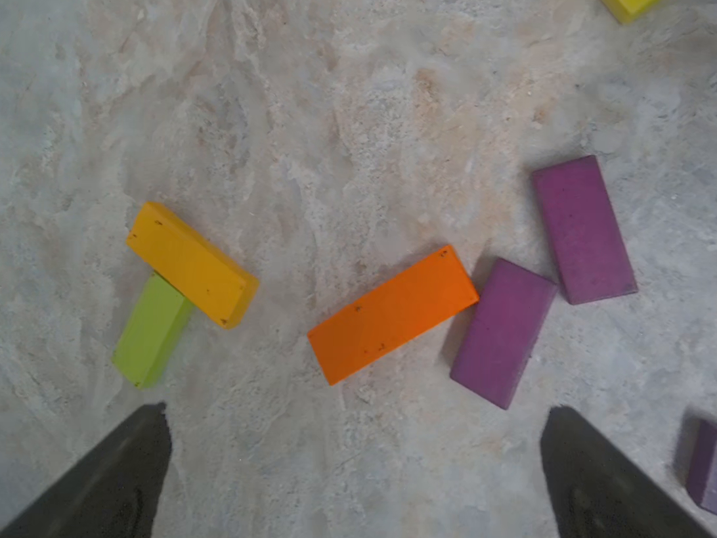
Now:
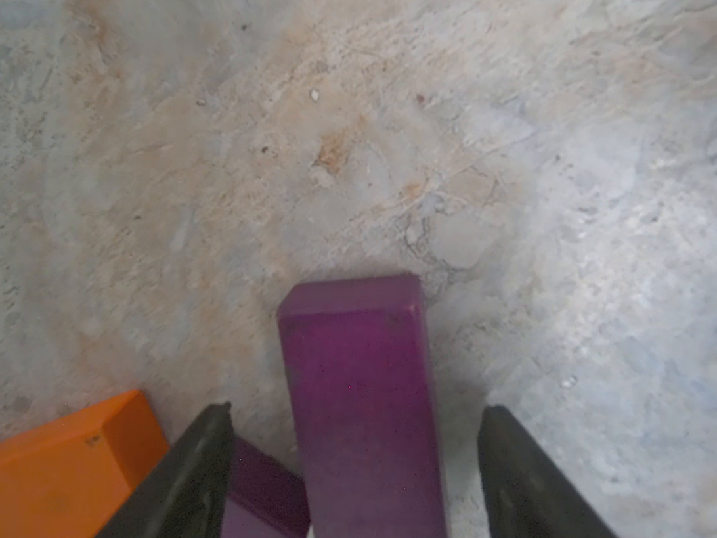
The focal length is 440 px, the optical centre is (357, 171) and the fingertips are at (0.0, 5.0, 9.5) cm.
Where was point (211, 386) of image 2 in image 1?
[489, 237]
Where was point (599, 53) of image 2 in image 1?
[651, 55]
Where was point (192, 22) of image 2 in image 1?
[471, 74]
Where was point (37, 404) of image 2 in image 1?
[392, 267]
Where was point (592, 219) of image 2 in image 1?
[666, 119]
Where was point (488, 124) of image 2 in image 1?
[609, 90]
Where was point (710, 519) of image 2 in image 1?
out of view
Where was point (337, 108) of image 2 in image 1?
[540, 96]
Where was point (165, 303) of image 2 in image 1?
[462, 198]
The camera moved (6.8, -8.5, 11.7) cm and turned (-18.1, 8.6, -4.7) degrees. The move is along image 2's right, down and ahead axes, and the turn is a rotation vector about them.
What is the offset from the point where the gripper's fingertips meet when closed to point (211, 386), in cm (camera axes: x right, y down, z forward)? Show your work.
In image 1: (489, 237)
Lens distortion: small
Without the rotation = (489, 237) rotated by (18.1, -8.6, 4.7) degrees = (419, 105)
Parallax in y = 105 - 386 = -281 px
Pixels from centre = 105 - 171 = -66 px
Depth = (focal length · move down - pixels from centre · move ahead) / parallax = (440 · (-8.5) - (-66) · 11.7) / (-281) = (-3740 - (-772.2)) / (-281) = -2967.8 / (-281) = 10.6 cm
Right of the camera ≈ -3.5 cm
Down from the camera ≈ 4.8 cm
Offset = (right, down, depth) - fingertips = (-3.5, 4.8, 10.6) - (0.0, 5.0, 9.5) = (-3.5, -0.2, 1.1) cm
Between the fingers? maybe
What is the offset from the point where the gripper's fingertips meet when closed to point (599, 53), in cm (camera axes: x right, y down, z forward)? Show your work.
In image 1: (651, 55)
Lens distortion: small
Without the rotation = (651, 55) rotated by (18.1, -8.6, 4.7) degrees = (608, -69)
Parallax in y = -69 - 53 = -122 px
Pixels from centre = -69 - 171 = -240 px
Depth = (focal length · move down - pixels from centre · move ahead) / parallax = (440 · (-8.5) - (-240) · 11.7) / (-122) = (-3740 - (-2808)) / (-122) = -932 / (-122) = 7.6 cm
Right of the camera = (x - centre x) · depth / focal length = (599 - 357) · 7.6 / 440 = 4.2 cm
Down from the camera = (y - centre y) · depth / focal length = (53 - 171) · 7.6 / 440 = -2.0 cm
Offset = (right, down, depth) - fingertips = (4.2, -2.0, 7.6) - (0.0, 5.0, 9.5) = (4.2, -7.0, -1.9) cm
Between the fingers? no
